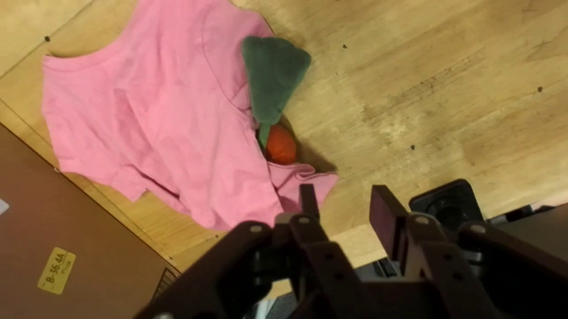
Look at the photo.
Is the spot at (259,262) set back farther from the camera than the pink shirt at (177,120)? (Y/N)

N

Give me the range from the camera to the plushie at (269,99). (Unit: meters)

0.296m

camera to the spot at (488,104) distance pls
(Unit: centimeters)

35.6cm

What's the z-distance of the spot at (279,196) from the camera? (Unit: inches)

13.1in

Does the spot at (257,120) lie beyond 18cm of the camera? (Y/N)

Y

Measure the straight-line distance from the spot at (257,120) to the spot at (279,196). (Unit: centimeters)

8.2cm

